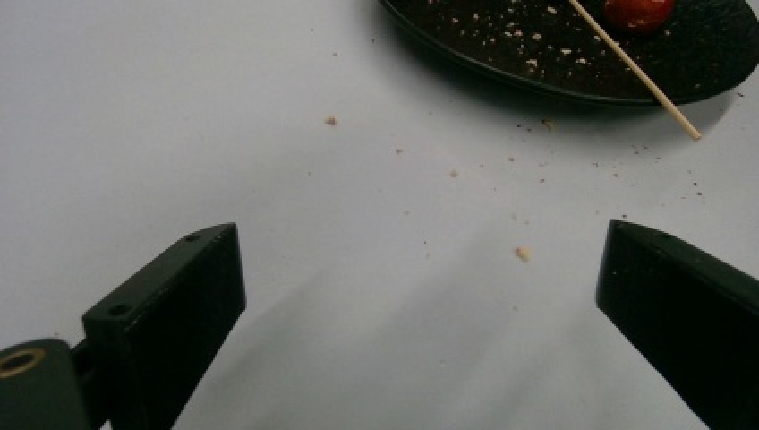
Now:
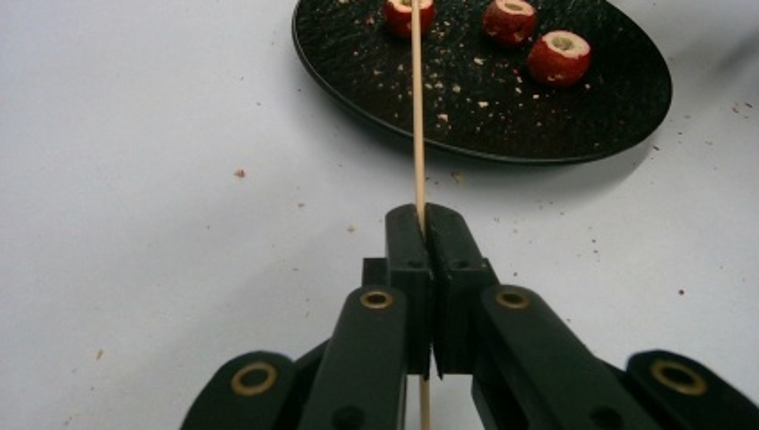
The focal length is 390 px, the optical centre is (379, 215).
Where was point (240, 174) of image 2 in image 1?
[331, 122]
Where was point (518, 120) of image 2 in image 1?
[605, 66]
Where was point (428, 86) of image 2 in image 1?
[508, 34]
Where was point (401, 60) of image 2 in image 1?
[475, 9]
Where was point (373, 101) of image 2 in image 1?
[463, 45]
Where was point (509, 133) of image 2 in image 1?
[601, 78]
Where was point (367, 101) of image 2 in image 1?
[458, 45]
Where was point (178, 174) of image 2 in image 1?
[267, 123]
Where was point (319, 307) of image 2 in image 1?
[438, 249]
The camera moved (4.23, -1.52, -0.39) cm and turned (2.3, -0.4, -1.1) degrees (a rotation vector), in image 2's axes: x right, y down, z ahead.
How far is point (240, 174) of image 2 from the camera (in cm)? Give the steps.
In image 1: (331, 122)
Lens distortion: small
Without the rotation = (331, 122) rotated by (-2.3, 0.4, 1.1) degrees = (336, 138)
Parallax in x = 336 - 240 = 96 px
Pixels from centre = 336 - 379 = -43 px
Depth = (focal length × move right - pixels from centre × move ahead) / parallax = (390 × 4.23 - (-43) × (-0.39)) / 96 = (1649.7 - 16.77) / 96 = 1632.93 / 96 = 17.0 cm
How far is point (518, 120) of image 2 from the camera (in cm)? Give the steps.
In image 1: (605, 66)
Lens distortion: small
Without the rotation = (605, 66) rotated by (-2.3, 0.4, 1.1) degrees = (608, 87)
Parallax in x = 608 - 518 = 90 px
Pixels from centre = 608 - 379 = 229 px
Depth = (focal length × move right - pixels from centre × move ahead) / parallax = (390 × 4.23 - 229 × (-0.39)) / 90 = (1649.7 - (-89.31)) / 90 = 1739.01 / 90 = 19.3 cm
